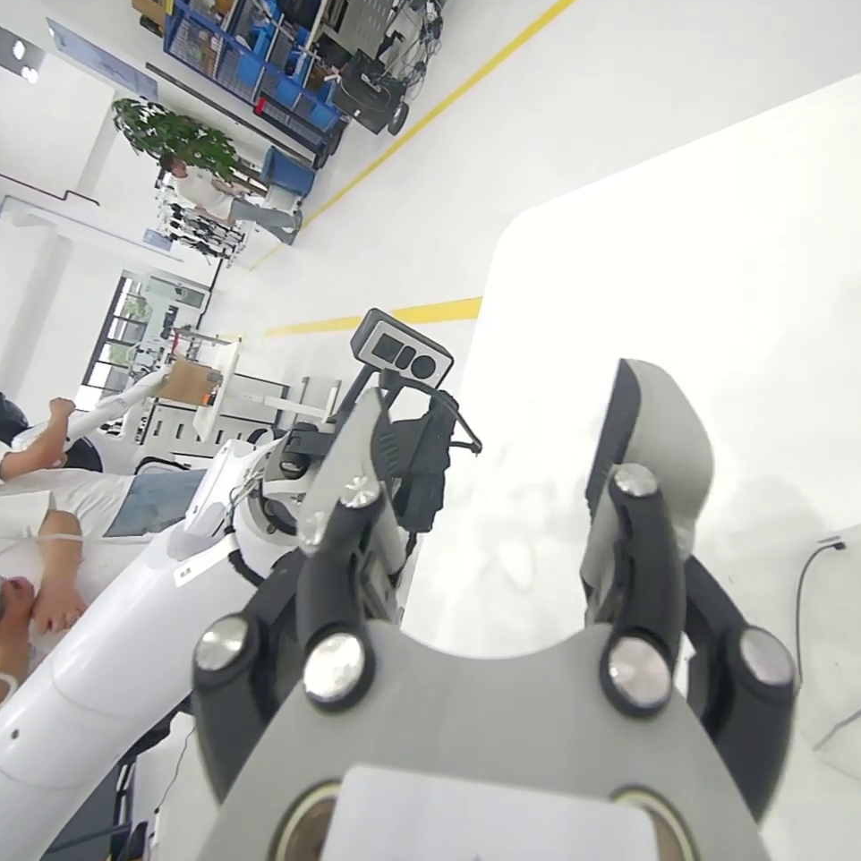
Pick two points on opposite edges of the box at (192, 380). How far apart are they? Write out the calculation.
True size ≈ 24.4 cm
Opposite edges: (181, 403), (200, 364)
Apparent size = √((200 - 181)² + (403 - 364)²) = 43 px
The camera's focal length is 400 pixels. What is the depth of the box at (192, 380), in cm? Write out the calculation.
Depth = focal length × true size / apparent size = 400 × 24.4 / 43 = 227.0 cm
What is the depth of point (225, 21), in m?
3.751
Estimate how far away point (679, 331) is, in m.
0.320
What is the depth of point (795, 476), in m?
0.240
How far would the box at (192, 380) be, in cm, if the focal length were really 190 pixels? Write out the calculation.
Depth = focal length × true size / apparent size = 190 × 24.4 / 43 = 107.8 cm
